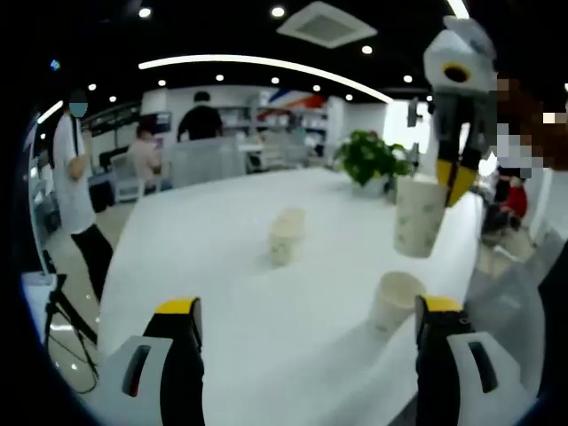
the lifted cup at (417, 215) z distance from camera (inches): 6.7
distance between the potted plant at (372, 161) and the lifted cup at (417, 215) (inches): 25.5
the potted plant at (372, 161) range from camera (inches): 29.4
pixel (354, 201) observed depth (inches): 31.9
